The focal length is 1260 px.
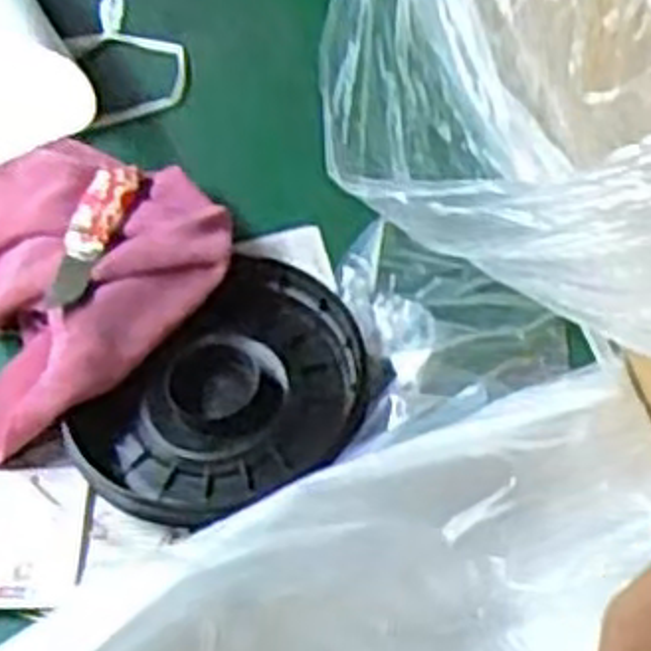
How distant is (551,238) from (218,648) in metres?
0.214

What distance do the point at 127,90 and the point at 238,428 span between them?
10.15 inches

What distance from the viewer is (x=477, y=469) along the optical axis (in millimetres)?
533

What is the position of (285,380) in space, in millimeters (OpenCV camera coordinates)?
(-19, 28, 627)

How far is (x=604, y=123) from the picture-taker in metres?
0.536

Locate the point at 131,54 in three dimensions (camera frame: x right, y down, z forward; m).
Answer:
(-0.111, -0.157, 0.768)

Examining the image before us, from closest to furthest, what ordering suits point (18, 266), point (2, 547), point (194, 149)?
1. point (2, 547)
2. point (18, 266)
3. point (194, 149)

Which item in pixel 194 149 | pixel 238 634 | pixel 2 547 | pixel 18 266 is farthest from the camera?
pixel 194 149

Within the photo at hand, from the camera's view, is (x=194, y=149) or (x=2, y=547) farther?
(x=194, y=149)

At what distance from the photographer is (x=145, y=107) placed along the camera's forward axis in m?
0.745

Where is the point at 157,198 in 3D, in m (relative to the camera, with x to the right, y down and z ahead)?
(-0.086, -0.065, 0.676)

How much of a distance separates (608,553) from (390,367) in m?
0.149

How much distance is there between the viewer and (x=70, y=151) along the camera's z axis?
0.711m

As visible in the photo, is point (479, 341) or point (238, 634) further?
point (479, 341)

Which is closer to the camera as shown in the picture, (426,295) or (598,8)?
(598,8)

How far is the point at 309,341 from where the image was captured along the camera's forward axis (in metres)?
0.628

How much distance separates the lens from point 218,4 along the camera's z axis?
786 mm

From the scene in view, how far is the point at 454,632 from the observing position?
526 millimetres

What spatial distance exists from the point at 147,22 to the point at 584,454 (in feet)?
1.288

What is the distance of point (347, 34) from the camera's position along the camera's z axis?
676mm

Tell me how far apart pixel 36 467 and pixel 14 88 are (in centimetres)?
22.8

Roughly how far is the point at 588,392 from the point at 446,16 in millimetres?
225

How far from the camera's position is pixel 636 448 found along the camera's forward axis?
57.1cm
